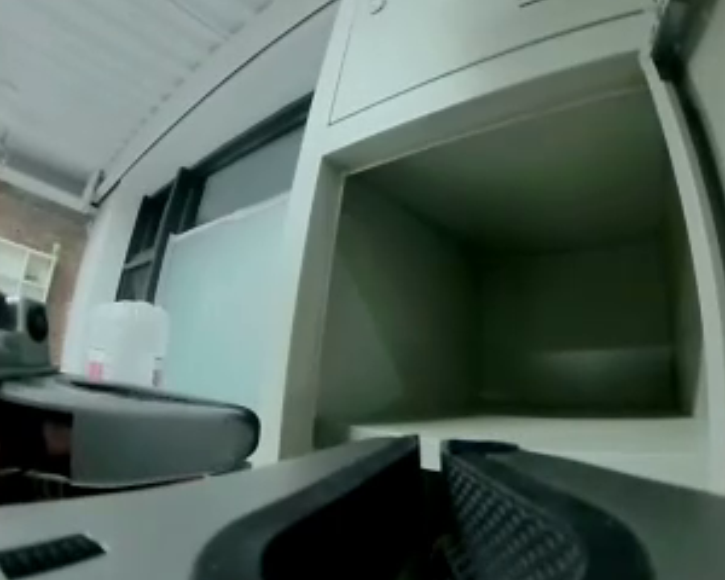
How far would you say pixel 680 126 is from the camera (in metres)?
0.11

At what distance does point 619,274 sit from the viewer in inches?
17.45

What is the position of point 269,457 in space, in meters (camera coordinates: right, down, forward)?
(-0.065, 0.114, 0.241)

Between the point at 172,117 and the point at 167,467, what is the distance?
2662 mm

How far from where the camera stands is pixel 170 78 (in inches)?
83.57

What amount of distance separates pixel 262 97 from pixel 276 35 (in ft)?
1.39

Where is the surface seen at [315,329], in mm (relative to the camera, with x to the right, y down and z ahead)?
(-34, 29, 265)

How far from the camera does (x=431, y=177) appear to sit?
0.33 metres

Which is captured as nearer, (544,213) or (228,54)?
(544,213)

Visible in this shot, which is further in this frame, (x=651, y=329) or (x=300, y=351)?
(x=651, y=329)

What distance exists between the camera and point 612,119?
0.21 metres

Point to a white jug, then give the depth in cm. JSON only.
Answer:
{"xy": [122, 344], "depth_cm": 108.0}

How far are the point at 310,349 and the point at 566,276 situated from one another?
422mm

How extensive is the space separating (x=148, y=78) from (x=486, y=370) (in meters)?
2.74

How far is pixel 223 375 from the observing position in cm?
168.5

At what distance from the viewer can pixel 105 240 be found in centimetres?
300.3

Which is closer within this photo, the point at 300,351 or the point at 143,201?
the point at 300,351

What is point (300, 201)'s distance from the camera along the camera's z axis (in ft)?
0.94
